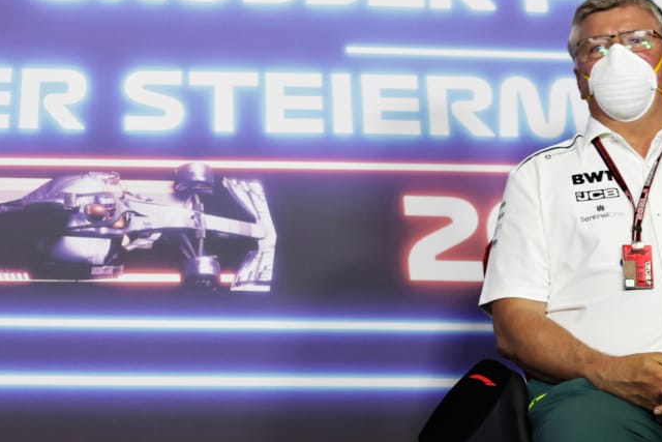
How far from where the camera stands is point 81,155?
358cm

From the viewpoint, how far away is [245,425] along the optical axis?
141 inches

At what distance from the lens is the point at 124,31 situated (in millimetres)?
3652

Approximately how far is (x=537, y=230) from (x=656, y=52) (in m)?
0.51

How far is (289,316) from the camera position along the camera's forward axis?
143 inches

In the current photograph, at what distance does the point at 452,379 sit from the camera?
3709 mm

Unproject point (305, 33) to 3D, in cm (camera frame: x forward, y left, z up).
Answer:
(374, 7, 50)

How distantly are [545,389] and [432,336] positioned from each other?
2.22 feet

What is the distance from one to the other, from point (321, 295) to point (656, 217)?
920 mm

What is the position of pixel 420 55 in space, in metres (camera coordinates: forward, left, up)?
(3.81, -0.24, 0.45)

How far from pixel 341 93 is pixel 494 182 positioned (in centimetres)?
48

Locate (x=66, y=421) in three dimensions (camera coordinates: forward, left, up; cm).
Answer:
(349, 69, -52)

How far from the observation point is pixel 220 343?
3591mm

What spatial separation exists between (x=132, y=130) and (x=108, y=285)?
416 mm

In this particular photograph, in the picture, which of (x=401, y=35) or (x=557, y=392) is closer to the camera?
(x=557, y=392)

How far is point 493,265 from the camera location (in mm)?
3181

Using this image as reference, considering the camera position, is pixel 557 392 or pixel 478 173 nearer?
pixel 557 392

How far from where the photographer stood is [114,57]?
11.9 feet

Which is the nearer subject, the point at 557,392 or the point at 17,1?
the point at 557,392

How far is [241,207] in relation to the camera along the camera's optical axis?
144 inches

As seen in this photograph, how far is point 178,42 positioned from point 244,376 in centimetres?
91
